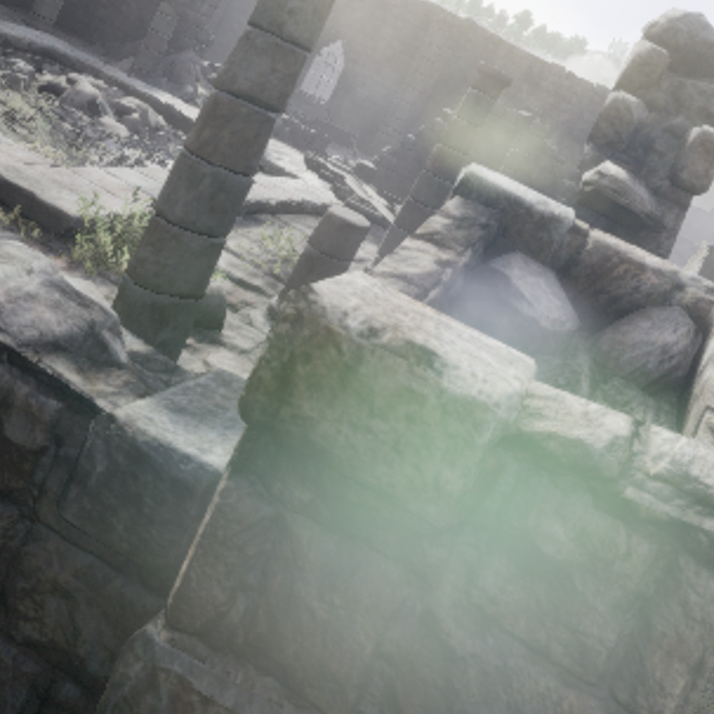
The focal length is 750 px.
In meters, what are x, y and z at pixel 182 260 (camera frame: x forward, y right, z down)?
(5.73, -1.21, -0.74)

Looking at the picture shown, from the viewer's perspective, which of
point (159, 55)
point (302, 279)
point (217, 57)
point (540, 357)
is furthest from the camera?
point (217, 57)

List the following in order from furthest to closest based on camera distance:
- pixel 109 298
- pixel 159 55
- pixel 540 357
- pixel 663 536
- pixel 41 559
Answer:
pixel 159 55, pixel 109 298, pixel 41 559, pixel 540 357, pixel 663 536

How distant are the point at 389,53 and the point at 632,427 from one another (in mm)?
31723

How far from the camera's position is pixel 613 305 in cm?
287

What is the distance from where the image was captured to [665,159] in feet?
14.1

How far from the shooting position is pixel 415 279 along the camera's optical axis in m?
2.44

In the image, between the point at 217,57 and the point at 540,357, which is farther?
the point at 217,57

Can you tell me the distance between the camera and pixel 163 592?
280cm

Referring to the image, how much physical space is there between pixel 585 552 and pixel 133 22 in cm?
2576

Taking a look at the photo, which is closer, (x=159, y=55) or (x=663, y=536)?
(x=663, y=536)

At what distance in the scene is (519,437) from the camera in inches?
76.9

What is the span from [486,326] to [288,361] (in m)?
0.88

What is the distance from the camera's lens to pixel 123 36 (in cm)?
2414

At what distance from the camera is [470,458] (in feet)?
6.42

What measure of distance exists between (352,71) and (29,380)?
3134cm

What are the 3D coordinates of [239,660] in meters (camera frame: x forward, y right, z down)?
(2.30, -0.28, 0.78)

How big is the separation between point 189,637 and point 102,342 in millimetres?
1155

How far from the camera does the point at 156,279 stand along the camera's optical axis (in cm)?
576

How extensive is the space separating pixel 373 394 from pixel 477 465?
1.04ft

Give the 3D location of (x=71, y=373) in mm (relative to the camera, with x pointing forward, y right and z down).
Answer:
(2843, -934, 23)

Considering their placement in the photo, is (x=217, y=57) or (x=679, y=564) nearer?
(x=679, y=564)

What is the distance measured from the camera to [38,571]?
293cm
